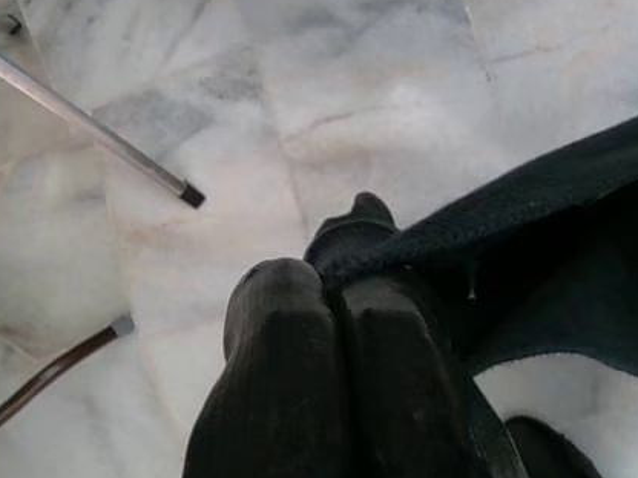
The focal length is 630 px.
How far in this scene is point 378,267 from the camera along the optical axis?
0.09 metres

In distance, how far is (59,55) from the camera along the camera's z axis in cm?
91.2

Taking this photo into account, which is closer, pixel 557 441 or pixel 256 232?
pixel 557 441

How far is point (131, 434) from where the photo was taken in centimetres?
81.6

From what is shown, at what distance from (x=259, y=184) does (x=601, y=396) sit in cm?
47.5

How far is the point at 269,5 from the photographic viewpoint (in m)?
0.85

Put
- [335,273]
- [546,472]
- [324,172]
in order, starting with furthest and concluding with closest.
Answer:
[324,172], [546,472], [335,273]

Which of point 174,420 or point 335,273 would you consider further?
point 174,420

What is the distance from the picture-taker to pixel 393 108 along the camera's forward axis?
2.598ft

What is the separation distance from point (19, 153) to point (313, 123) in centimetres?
45.0

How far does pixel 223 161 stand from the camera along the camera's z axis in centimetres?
82.9

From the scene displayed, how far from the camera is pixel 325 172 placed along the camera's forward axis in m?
0.80

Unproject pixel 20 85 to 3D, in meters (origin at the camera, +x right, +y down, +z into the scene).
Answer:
(-0.327, -0.169, 0.659)

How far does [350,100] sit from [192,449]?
77.0cm

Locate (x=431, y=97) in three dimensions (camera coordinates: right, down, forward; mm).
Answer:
(140, -177, 783)

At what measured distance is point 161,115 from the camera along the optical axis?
2.816 feet

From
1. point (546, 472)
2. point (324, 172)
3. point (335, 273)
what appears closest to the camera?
point (335, 273)

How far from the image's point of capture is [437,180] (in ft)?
2.52

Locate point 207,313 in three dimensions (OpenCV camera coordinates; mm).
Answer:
(-147, 99, 807)

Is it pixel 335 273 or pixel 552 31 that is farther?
pixel 552 31

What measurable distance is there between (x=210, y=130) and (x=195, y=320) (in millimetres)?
259

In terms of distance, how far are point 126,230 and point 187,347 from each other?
185 millimetres

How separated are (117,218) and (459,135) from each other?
1.546 feet
